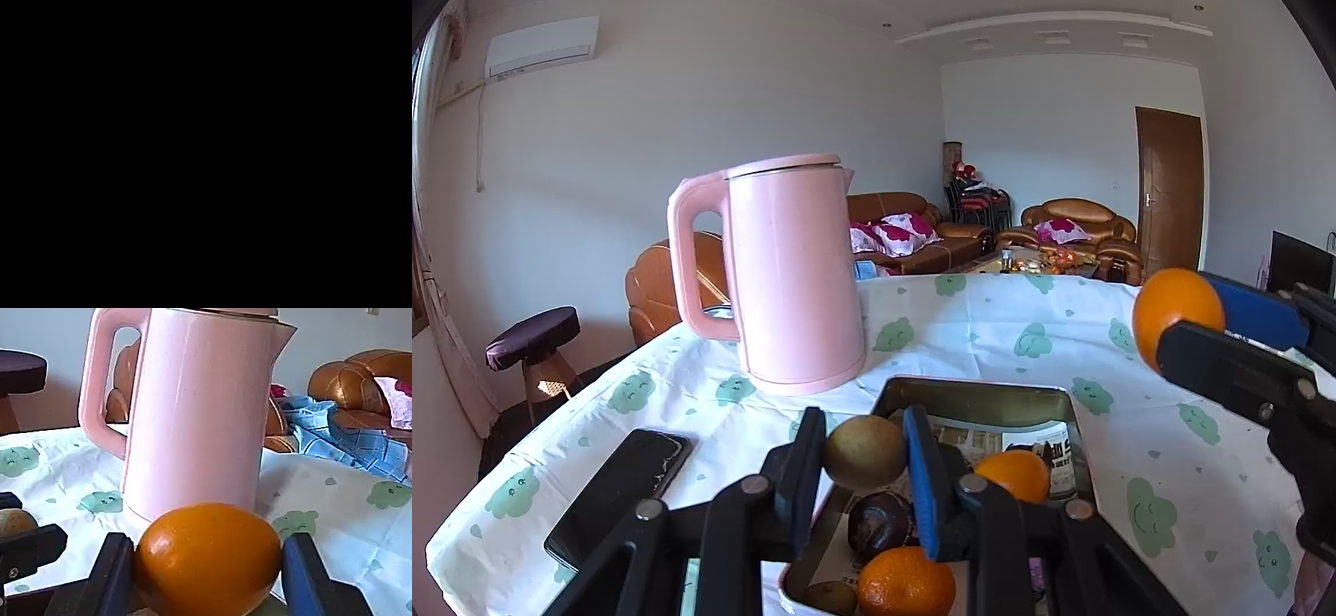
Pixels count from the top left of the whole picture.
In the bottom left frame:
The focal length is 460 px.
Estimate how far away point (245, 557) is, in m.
0.111
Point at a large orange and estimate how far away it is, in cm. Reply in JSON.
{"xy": [206, 566], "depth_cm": 10.9}
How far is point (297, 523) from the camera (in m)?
0.472
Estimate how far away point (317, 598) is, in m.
0.089
